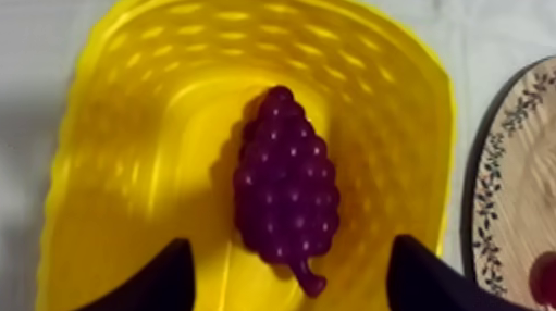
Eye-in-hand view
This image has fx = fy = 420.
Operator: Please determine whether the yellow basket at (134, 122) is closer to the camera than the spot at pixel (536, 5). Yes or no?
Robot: Yes
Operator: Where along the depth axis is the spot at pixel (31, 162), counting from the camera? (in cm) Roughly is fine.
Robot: 28 centimetres
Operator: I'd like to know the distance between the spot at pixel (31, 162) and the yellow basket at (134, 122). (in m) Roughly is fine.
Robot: 0.10 metres
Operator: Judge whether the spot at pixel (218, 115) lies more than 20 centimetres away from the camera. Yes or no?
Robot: Yes
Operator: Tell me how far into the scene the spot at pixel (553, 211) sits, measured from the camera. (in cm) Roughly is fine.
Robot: 33 centimetres
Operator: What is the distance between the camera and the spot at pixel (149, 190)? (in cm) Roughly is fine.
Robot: 29 centimetres
